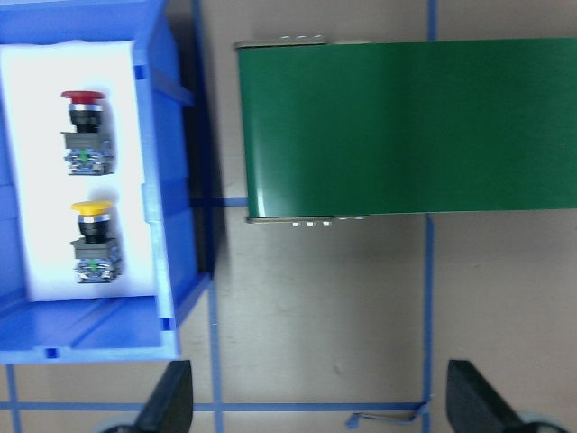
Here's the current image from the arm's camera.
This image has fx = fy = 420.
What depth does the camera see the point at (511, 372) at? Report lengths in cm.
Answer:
47.2 centimetres
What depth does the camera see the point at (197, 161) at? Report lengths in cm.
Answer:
44.5 centimetres
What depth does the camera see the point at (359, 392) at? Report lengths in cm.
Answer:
47.8 centimetres
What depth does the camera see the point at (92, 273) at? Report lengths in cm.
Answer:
40.4 centimetres
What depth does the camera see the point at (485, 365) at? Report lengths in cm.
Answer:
47.2 centimetres
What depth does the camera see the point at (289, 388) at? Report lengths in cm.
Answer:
47.8 centimetres
